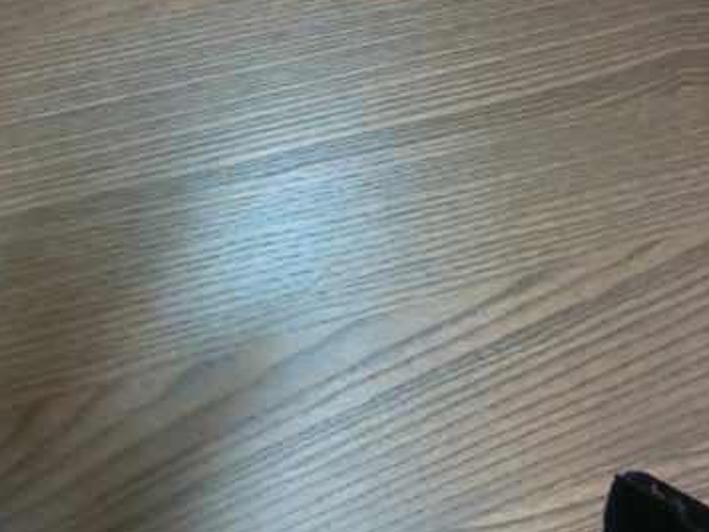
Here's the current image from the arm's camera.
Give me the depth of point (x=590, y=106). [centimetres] Roughly 37.5 cm.
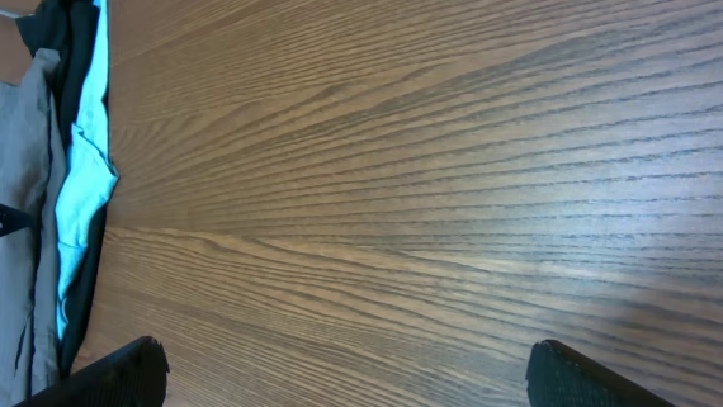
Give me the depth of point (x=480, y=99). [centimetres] Roughly 24.9 cm.
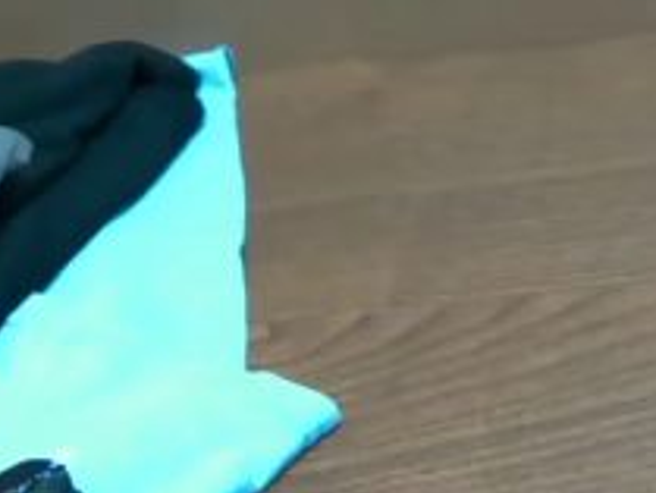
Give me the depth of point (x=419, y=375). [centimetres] Roughly 37.9 cm.
